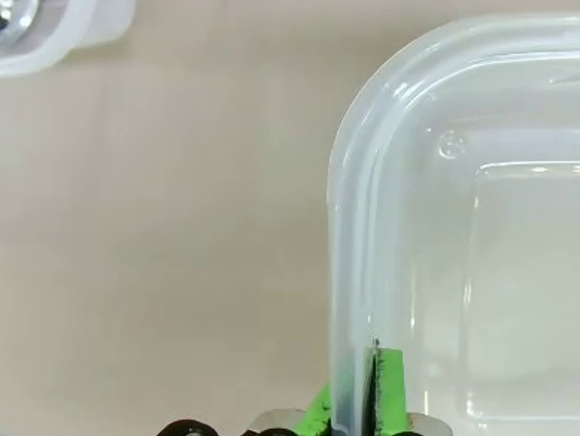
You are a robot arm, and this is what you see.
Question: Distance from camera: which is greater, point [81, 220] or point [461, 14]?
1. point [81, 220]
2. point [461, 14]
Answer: 1.

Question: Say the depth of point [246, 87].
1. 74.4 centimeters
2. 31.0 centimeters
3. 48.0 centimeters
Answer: 2.

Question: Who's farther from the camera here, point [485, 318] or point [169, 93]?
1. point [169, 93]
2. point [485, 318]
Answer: 1.

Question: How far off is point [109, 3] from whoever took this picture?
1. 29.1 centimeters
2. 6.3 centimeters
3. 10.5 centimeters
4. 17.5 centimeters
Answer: 1.

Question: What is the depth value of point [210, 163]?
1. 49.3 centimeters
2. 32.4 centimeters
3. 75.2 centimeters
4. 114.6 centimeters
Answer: 2.

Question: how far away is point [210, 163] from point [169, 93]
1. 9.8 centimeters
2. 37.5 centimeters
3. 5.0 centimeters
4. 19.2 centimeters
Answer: 3.

